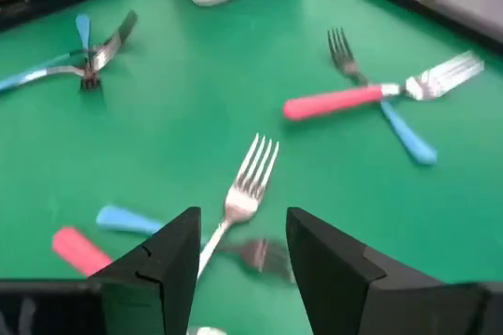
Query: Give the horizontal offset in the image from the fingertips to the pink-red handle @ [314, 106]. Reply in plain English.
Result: My estimate is 7.9 cm right.
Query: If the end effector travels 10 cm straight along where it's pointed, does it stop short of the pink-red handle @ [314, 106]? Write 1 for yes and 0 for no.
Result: 1
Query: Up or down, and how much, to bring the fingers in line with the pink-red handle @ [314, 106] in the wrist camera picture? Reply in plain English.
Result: Nudge it 1.2 cm up.
